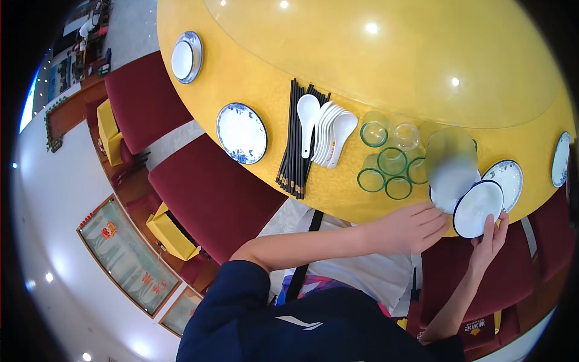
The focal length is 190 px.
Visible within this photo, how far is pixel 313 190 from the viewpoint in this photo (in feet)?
1.501

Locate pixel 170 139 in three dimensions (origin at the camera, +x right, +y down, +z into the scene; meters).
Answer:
(-1.606, -0.572, 1.849)

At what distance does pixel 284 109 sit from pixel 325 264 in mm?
411

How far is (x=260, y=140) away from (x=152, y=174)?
37.2 centimetres

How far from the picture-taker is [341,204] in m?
0.447

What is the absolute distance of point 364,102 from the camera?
29.4cm

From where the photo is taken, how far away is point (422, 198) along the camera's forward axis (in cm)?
33.8

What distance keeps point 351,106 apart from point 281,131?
0.547 feet

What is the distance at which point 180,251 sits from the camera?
6.760 ft

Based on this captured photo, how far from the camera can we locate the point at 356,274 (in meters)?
0.452

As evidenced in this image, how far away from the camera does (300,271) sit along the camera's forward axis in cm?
47.4

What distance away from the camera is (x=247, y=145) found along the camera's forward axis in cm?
45.4

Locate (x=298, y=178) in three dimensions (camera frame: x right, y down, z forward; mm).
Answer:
(-2, -17, 441)

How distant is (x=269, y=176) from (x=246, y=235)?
0.254 metres

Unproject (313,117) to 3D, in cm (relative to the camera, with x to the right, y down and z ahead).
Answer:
(2.6, -12.8, 33.6)

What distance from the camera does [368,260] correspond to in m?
0.472
